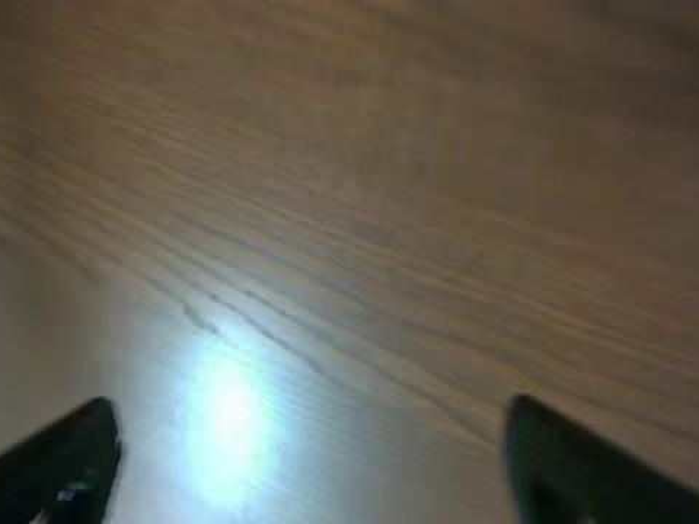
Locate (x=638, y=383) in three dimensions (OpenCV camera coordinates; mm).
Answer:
(149, 63, 259)

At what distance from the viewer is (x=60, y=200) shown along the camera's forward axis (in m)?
0.305

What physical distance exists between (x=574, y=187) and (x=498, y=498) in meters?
0.178

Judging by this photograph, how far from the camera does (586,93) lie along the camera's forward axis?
24.7 cm

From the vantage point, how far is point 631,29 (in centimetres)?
24.0

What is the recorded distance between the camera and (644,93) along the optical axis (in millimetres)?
243

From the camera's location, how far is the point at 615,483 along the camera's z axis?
0.215 ft

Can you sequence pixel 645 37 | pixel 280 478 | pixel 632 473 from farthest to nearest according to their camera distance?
pixel 280 478 → pixel 645 37 → pixel 632 473

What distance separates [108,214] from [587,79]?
0.952ft

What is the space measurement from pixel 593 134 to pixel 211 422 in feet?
0.912

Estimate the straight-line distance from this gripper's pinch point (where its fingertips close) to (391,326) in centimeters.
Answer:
18.5

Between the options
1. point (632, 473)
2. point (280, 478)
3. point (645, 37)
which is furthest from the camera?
point (280, 478)

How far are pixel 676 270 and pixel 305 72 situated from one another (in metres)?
0.219

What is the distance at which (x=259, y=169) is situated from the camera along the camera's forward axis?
279 millimetres

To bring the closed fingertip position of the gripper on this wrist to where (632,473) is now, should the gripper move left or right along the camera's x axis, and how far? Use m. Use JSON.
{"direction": "right", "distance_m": 0.047}

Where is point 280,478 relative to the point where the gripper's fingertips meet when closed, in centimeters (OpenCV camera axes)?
(-3.5, 10.4, 20.5)

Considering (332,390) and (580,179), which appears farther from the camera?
(332,390)

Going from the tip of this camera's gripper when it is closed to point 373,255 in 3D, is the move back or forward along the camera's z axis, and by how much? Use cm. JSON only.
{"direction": "forward", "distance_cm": 18.0}

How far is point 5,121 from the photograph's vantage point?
0.306 meters

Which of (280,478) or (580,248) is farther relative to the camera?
(280,478)

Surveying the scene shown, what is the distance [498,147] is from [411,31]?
78 millimetres

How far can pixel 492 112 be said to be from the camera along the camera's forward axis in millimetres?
255

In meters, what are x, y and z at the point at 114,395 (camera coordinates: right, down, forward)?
(-0.164, 0.093, 0.315)

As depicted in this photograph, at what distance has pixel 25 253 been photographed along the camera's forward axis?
31.5 centimetres

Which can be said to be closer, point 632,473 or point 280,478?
point 632,473

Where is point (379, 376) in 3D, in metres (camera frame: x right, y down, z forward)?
(0.017, 0.067, 0.281)

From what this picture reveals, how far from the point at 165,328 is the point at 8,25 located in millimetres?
233
